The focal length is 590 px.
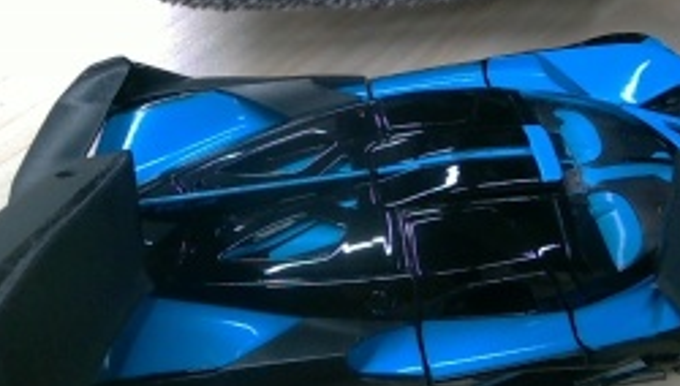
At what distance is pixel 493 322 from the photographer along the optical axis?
98 millimetres

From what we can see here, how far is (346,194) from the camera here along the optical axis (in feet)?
0.339

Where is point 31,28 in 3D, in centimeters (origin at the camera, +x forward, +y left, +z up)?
(16.4, 8.8, 4.7)

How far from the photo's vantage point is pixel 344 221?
102 millimetres

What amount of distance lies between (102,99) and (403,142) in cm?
5.4

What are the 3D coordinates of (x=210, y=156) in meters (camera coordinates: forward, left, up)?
(0.108, 0.024, 0.007)

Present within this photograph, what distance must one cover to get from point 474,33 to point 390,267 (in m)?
0.089

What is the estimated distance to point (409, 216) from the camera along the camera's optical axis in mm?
102

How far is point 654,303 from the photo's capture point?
0.099 metres

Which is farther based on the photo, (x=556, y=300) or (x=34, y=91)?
(x=34, y=91)

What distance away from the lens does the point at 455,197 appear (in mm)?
103

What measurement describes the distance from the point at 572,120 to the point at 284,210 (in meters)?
0.058

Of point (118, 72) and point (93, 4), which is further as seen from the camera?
point (93, 4)

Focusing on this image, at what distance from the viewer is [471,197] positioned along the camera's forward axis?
10.3 cm

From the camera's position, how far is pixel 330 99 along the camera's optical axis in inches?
4.49

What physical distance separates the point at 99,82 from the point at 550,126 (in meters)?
0.083

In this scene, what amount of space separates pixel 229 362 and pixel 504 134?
62 millimetres

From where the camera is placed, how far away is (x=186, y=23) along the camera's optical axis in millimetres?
164

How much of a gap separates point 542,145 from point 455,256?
0.092 feet

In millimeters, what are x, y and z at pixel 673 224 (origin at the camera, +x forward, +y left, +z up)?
(85, -48, -4)

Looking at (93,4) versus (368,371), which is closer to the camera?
(368,371)
